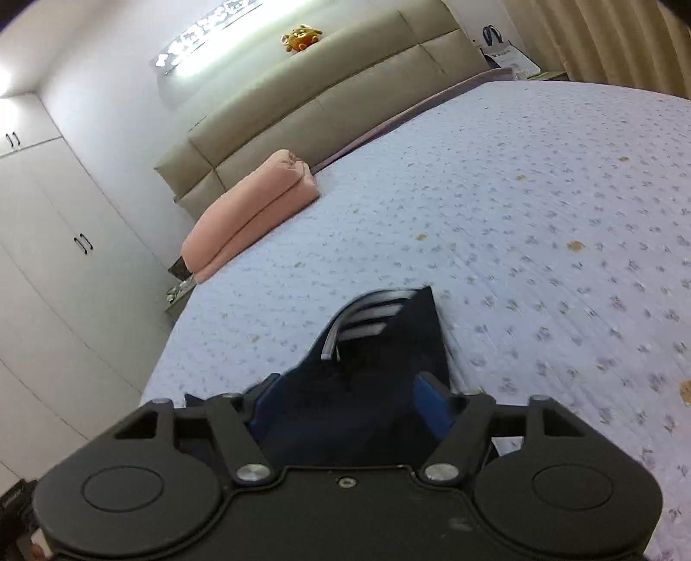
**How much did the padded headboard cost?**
Can't tell from the photo.

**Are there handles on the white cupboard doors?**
Yes, dark ones.

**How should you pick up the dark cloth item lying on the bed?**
Pinch a raised fold of the fabric between your fingers and lift it gently, without catching the bedsheet.

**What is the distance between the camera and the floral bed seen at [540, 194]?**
16.3 inches

